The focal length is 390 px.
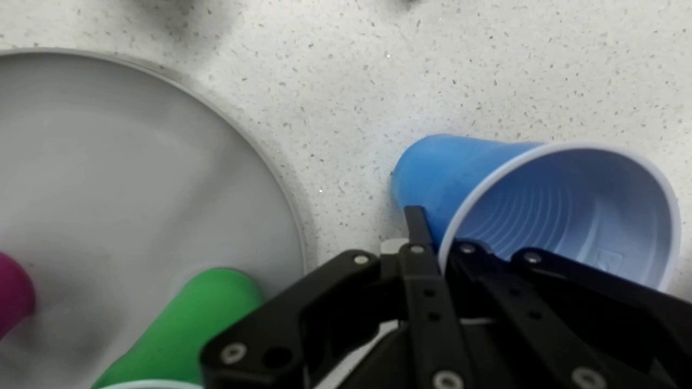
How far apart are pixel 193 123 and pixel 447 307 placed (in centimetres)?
19.2

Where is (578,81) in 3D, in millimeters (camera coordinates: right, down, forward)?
(143, -68, 247)

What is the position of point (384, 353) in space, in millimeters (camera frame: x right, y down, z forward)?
(8, 36, 87)

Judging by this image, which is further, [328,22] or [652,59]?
[652,59]

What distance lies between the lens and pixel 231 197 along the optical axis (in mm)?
247

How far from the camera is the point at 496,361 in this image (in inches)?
3.29

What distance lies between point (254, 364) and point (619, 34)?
0.905ft

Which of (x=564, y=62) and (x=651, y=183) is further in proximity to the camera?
(x=564, y=62)

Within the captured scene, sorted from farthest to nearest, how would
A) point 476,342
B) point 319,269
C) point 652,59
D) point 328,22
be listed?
point 652,59 → point 328,22 → point 319,269 → point 476,342

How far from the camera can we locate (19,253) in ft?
0.818

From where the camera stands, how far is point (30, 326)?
10.44 inches

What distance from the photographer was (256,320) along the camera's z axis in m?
0.094

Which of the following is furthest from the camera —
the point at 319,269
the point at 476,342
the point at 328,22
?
the point at 328,22

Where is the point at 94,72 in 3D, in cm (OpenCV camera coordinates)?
(-14.0, -6.5, 21.7)

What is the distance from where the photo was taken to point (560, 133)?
0.256m

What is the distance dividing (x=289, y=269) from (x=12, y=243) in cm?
17.3

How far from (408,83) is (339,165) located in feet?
0.217

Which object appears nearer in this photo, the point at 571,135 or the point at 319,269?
the point at 319,269

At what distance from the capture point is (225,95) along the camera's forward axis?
9.21 inches

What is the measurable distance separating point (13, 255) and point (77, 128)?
0.316 ft

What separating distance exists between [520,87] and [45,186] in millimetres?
296

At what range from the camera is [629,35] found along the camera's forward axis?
9.48 inches

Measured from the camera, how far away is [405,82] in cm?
24.0
